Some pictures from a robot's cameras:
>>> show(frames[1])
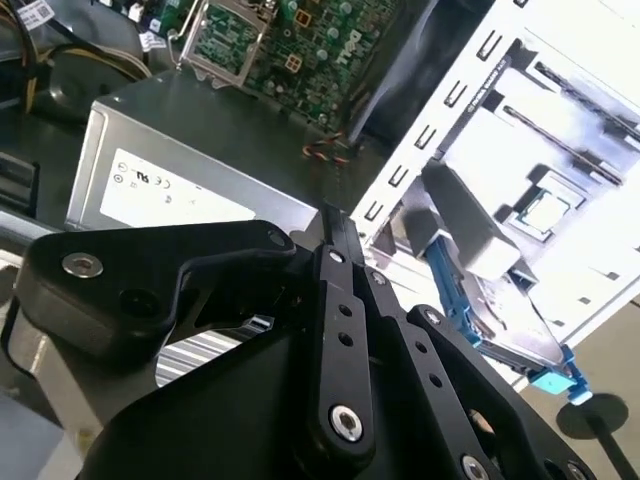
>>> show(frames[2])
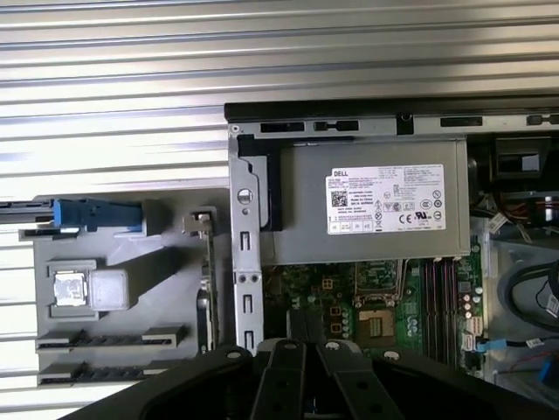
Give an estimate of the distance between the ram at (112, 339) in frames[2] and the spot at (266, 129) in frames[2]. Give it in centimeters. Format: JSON {"value_cm": 29.4}
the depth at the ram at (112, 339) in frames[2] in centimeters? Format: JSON {"value_cm": 36.4}
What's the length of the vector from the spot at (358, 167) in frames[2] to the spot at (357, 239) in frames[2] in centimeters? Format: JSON {"value_cm": 4.6}
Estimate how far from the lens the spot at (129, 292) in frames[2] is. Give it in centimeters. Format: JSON {"value_cm": 23.8}
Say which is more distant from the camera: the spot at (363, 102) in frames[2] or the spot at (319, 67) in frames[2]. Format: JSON {"value": "spot at (319, 67) in frames[2]"}
